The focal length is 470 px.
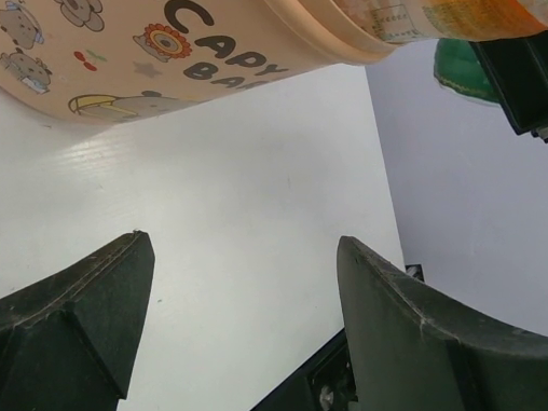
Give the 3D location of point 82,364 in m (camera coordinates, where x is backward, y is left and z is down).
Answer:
(-0.093, 0.038, 0.032)

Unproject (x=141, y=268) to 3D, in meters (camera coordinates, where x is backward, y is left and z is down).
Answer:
(-0.136, 0.039, 0.018)

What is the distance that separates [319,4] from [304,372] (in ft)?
1.554

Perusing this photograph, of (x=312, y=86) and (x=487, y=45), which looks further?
(x=312, y=86)

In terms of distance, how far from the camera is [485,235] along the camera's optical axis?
82.3cm

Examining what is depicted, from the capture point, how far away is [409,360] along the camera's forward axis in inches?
3.03

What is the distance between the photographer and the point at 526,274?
31.75 inches

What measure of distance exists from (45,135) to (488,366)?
13.72 inches

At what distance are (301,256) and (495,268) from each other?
429 mm

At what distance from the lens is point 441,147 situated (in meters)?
0.821

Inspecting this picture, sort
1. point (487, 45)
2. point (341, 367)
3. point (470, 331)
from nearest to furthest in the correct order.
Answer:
1. point (470, 331)
2. point (487, 45)
3. point (341, 367)

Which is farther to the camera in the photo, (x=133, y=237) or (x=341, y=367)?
(x=341, y=367)

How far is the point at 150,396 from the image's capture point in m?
0.386

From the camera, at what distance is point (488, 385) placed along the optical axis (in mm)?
51

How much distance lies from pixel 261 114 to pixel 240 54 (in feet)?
1.096

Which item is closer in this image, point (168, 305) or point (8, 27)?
point (8, 27)

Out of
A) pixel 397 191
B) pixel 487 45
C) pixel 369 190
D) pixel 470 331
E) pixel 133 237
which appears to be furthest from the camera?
pixel 397 191

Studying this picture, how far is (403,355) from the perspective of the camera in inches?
3.16

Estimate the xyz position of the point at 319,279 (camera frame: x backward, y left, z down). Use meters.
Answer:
(-0.615, -0.059, 0.096)

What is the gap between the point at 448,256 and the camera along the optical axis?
86.2 cm

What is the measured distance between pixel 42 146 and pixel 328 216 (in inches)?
15.92

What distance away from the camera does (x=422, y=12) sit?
17.4 cm

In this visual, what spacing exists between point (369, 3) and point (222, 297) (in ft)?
1.109
